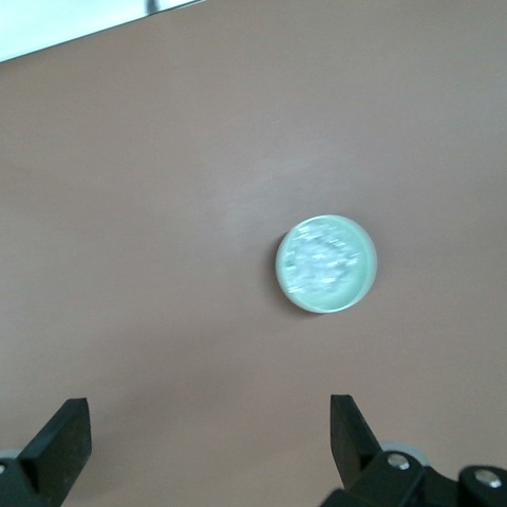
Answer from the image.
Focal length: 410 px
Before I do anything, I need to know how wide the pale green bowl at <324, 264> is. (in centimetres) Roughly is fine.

14cm

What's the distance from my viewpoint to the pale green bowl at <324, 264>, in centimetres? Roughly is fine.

59cm

